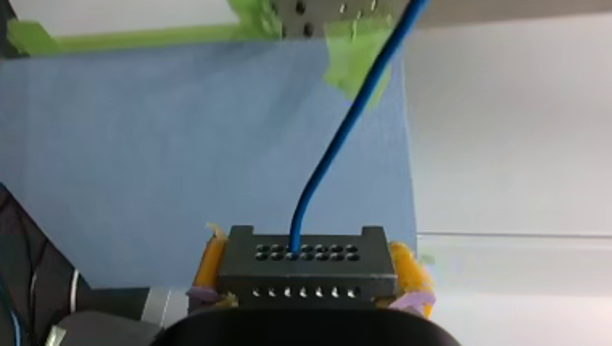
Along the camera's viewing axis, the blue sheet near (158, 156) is 73.3cm out.
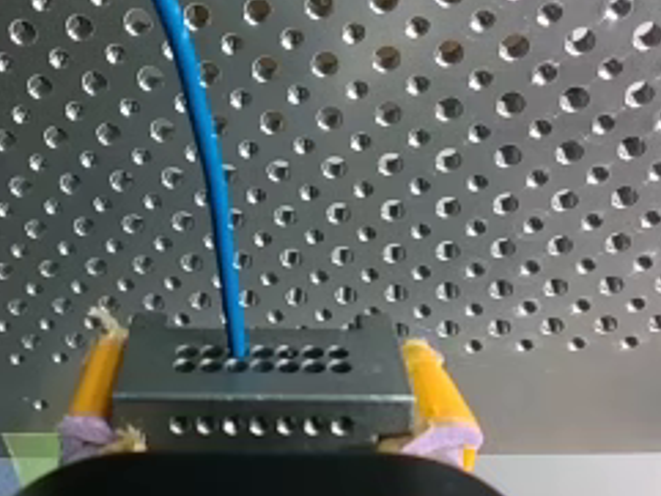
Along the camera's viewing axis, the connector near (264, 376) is 11.6cm out.
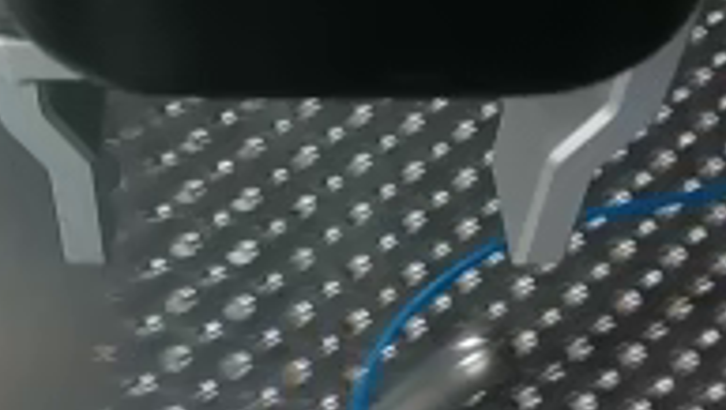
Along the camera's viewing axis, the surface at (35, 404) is 34.4cm out.
